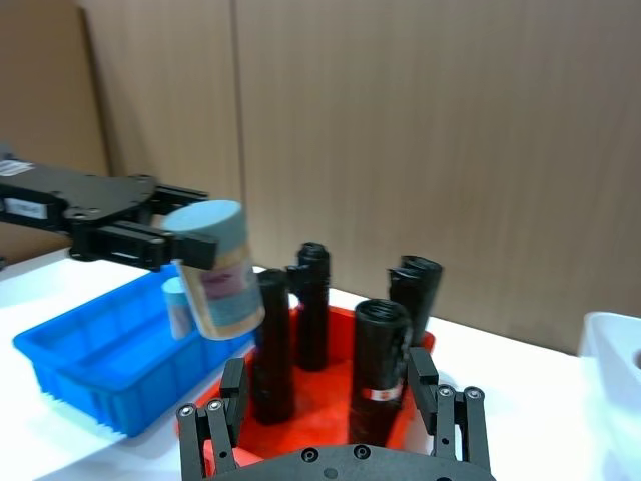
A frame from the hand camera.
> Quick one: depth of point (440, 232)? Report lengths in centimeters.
Somewhere near 57.0 cm.
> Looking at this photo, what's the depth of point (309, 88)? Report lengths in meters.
It's roughly 0.609 m from the lens.
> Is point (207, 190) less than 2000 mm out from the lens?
Yes.
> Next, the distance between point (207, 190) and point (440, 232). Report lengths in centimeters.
Somewhere around 45.8 cm.
